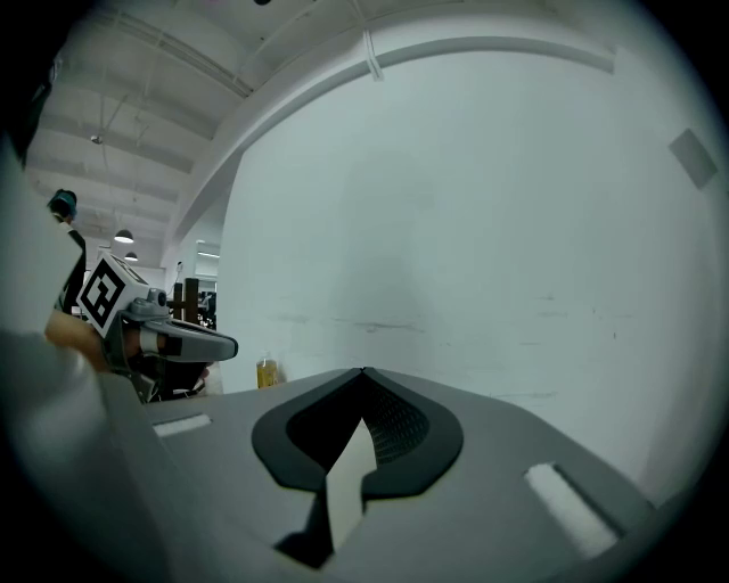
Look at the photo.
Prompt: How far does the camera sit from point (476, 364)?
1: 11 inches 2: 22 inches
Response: 1: 11 inches

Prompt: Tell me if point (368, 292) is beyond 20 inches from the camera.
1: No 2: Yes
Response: 1: No

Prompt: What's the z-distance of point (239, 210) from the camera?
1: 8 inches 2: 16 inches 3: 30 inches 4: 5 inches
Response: 3: 30 inches

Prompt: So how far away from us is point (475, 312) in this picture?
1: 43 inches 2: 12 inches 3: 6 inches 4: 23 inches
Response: 2: 12 inches

